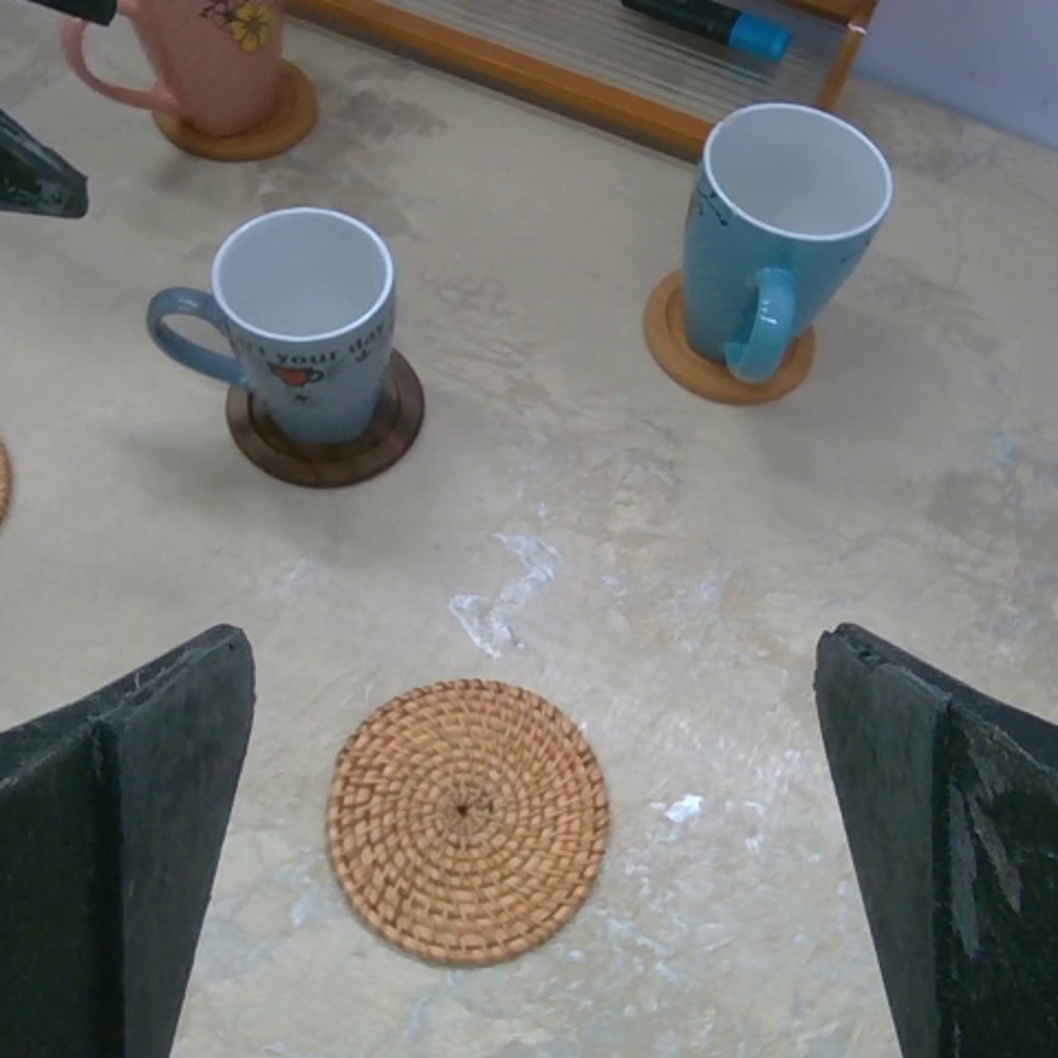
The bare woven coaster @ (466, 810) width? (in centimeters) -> I'd put it at 10.6 cm.
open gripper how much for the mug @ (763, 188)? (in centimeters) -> 7.3 cm
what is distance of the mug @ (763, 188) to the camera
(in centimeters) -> Looks like 43.5 cm.
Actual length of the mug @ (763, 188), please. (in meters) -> Looks like 0.116 m.
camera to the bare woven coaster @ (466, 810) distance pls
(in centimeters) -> Around 36.4 cm.
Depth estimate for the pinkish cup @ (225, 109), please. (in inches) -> Somewhere near 19.6 in.
